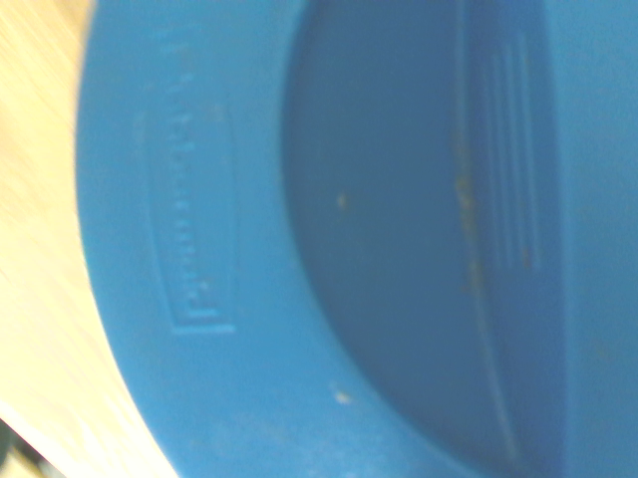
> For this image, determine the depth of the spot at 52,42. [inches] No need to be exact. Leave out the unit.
14
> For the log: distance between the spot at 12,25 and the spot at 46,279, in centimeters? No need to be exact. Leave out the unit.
18
